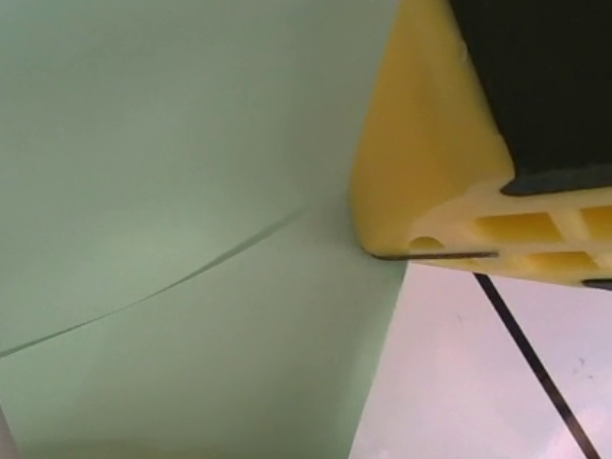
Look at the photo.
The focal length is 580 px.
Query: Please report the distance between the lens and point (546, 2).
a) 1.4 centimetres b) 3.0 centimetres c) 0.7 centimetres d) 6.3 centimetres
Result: d) 6.3 centimetres
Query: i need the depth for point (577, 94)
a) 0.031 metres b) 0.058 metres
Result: b) 0.058 metres
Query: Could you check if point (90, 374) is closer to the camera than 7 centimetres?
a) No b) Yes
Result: a) No
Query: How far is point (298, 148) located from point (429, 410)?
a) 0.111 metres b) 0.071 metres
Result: b) 0.071 metres
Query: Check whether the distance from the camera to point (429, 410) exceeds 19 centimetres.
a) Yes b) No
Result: b) No
